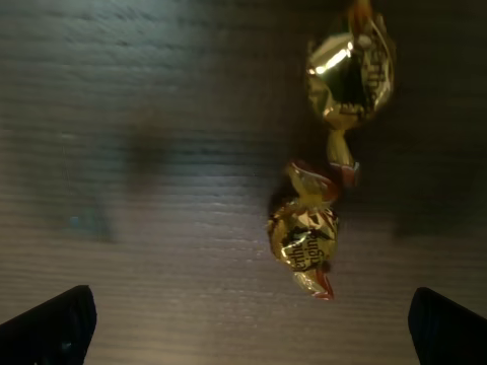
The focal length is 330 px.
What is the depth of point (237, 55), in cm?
8.2
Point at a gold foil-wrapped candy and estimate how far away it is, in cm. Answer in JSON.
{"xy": [302, 222], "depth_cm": 9.8}
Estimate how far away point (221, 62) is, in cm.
8.3
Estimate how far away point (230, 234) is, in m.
0.113
